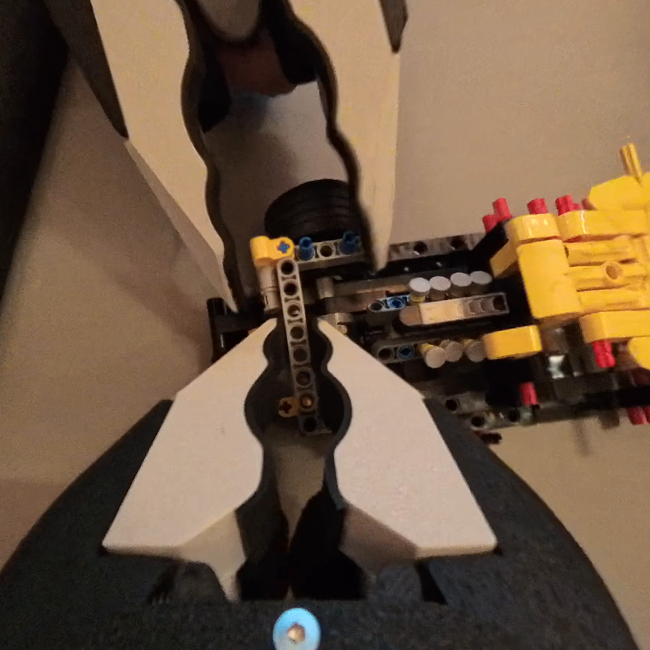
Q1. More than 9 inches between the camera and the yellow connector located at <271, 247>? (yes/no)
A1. No

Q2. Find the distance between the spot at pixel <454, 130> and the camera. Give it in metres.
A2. Its depth is about 0.226 metres.

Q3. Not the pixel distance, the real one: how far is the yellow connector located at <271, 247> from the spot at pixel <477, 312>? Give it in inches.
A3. Close to 3.0 inches.

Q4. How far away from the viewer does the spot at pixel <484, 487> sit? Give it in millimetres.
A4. Close to 72 millimetres.

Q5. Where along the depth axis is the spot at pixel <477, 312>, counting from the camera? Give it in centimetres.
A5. 14.5 centimetres, roughly.

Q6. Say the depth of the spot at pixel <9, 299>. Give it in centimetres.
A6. Depth: 18.5 centimetres.

